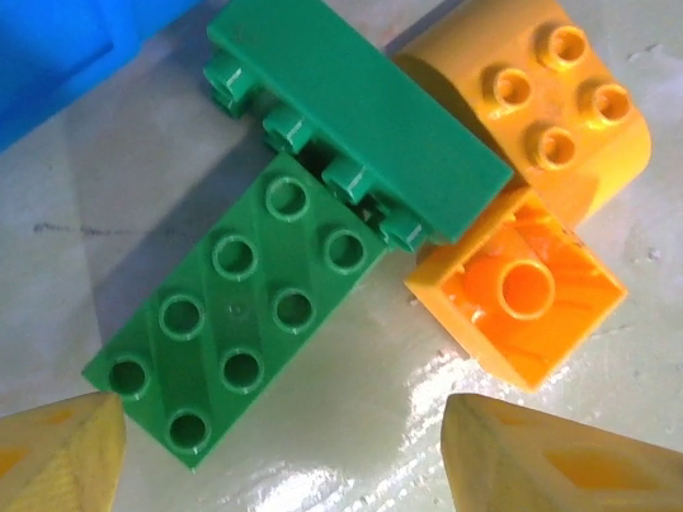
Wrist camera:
### If you trim the photo inward from its right edge, which gets cut off first, the long green lego at column 391, row 148 or the orange lego at column 507, row 62?
the orange lego

### If the long green lego at column 391, row 148 is struck on the side facing away from the orange lego at column 507, row 62, which way does it get knocked from the camera's view, left or right?
right

